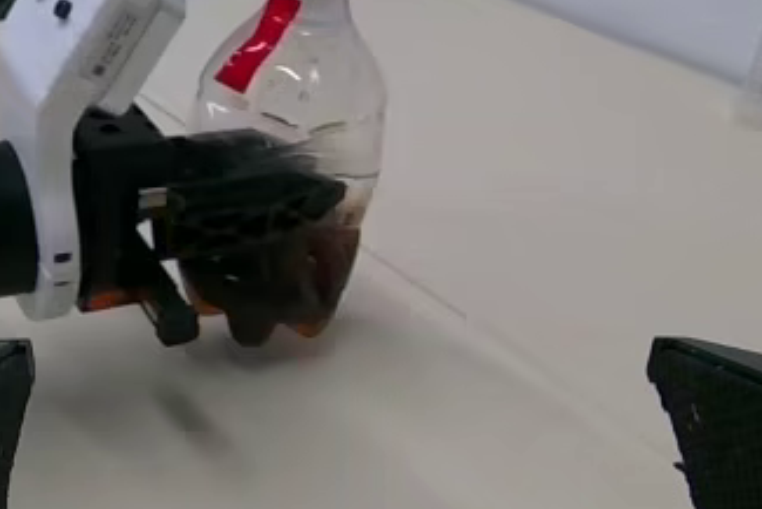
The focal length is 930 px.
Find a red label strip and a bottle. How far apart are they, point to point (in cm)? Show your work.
Red label strip: pixel (284, 5), depth ≈ 31.4 cm
Bottle: pixel (294, 76), depth ≈ 31.5 cm
Offset in the image plane ≈ 2.4 cm
Depth offset = 31.5 − 31.4 = 0.1 cm
Total distance = √(offset in the image plane² + depth offset²) = √(2.4² + 0.1²) = 2.4 cm
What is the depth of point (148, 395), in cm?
34.0
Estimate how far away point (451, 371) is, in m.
0.38
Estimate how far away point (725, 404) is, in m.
0.09
